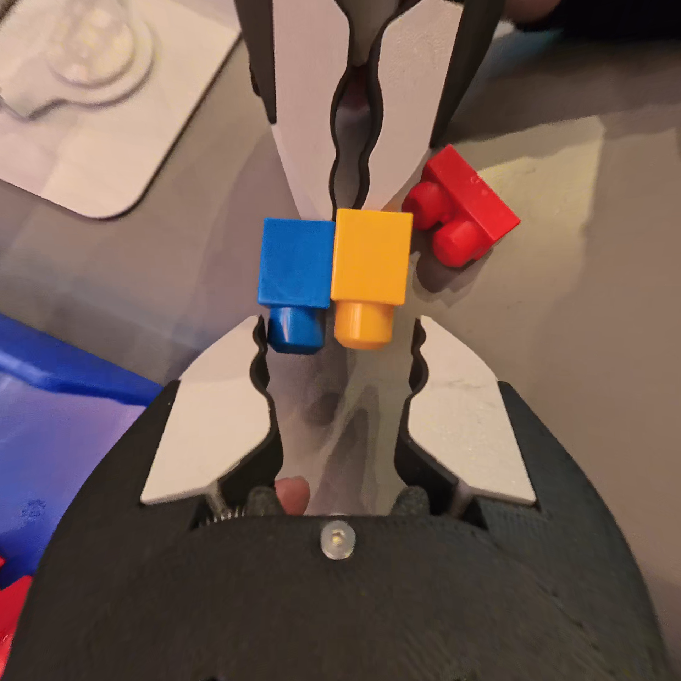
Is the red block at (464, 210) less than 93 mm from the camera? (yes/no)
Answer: no
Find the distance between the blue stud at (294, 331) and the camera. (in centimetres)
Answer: roughly 12.4 cm
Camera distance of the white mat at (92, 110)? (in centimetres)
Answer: roughly 20.8 cm
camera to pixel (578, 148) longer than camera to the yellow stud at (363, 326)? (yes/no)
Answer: yes
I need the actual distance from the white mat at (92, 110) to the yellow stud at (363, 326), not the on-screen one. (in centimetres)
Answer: roughly 26.4 cm
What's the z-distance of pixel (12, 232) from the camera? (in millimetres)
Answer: roughly 198 mm
